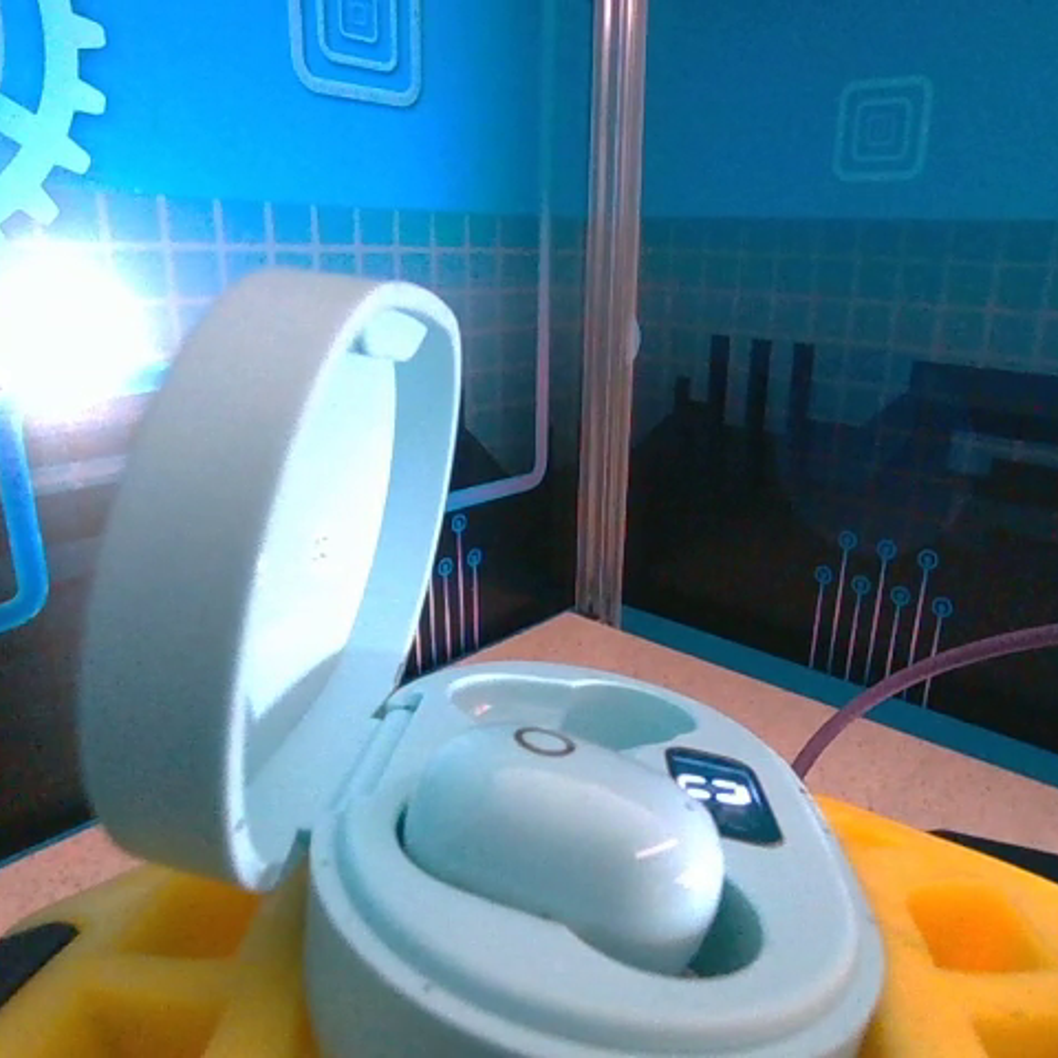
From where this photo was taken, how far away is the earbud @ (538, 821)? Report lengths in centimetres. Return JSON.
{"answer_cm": 5.4}
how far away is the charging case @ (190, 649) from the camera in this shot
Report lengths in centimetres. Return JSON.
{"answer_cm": 4.5}
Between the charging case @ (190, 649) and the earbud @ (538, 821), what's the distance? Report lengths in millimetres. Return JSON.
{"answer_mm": 23}
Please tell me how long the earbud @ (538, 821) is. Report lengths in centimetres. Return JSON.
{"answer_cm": 2.1}
